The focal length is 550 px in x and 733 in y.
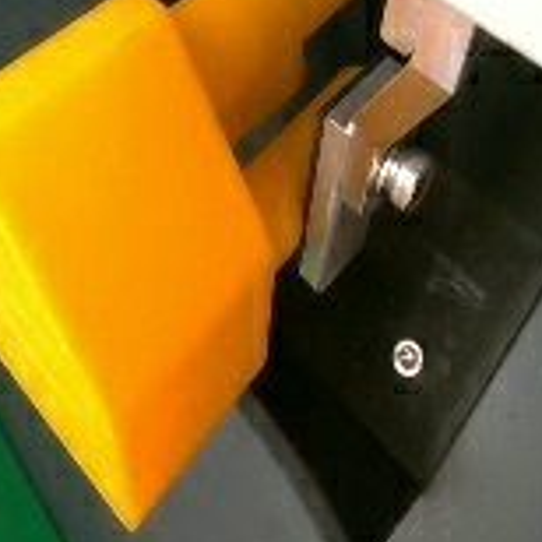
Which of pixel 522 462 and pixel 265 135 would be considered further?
pixel 265 135

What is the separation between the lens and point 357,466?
6.66 inches

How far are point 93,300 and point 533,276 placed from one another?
0.141 m

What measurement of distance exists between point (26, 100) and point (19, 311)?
0.091 feet

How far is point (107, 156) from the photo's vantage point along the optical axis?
9.2cm

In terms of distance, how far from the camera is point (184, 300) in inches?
3.82

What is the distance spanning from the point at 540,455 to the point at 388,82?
11.1cm

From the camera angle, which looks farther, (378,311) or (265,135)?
(265,135)

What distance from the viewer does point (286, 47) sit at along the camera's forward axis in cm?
14.0

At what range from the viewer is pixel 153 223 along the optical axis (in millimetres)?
96

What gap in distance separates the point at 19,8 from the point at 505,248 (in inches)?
10.59

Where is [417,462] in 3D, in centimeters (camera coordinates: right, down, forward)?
(4.9, 4.9, 19.1)

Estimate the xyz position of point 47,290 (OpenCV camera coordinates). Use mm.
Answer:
(-35, 2, 84)

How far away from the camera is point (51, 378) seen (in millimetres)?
98

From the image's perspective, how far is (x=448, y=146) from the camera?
0.186 metres

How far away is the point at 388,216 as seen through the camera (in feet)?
0.647

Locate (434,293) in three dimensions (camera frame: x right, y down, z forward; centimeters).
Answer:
(5.4, 0.6, 19.0)

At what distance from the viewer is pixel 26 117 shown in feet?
0.281

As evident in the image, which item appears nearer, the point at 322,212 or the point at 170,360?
the point at 170,360

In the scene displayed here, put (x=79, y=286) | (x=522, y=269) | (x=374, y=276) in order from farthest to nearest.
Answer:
(x=374, y=276), (x=522, y=269), (x=79, y=286)

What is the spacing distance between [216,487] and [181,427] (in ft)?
0.454

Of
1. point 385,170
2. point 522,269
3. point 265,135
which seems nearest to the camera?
point 385,170
